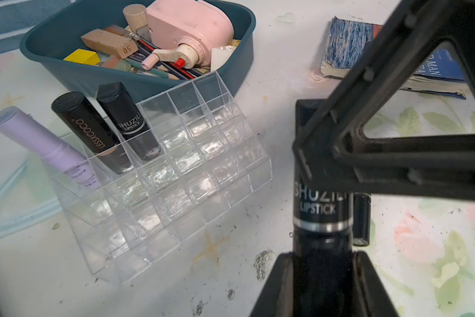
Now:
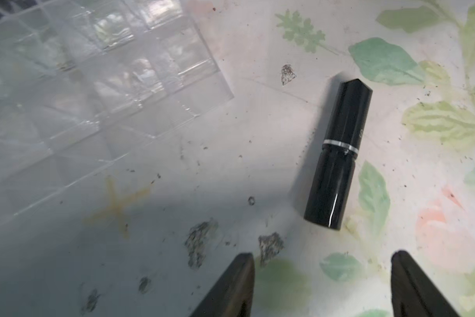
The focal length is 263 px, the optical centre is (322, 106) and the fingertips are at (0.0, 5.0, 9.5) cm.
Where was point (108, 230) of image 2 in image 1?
[207, 263]
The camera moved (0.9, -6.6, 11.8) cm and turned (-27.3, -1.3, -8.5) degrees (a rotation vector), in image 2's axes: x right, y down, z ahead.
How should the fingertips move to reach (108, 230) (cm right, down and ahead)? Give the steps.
In image 1: (207, 263)
Lens distortion: small
Without the rotation = (207, 263) rotated by (27.3, 1.3, 8.5) degrees = (218, 107)
Shift in y = 107 − 230 = -123 px
Pixels from centre = 107 − 106 = 1 px
Depth = (focal length × move down − pixels from centre × move ahead) ÷ shift = (263 × (-6.6) − 1 × 11.8) ÷ (-123) = (-1735.8 − 11.8) ÷ (-123) = -1747.6 ÷ (-123) = 14.2 cm
Right of the camera ≈ -11.6 cm
Down from the camera ≈ 6.2 cm
From the fingertips = (right, down, depth) − fingertips = (-11.6, 6.2, 14.2) − (0.0, 5.0, 9.5) = (-11.6, 1.2, 4.7) cm
Between the fingers? no
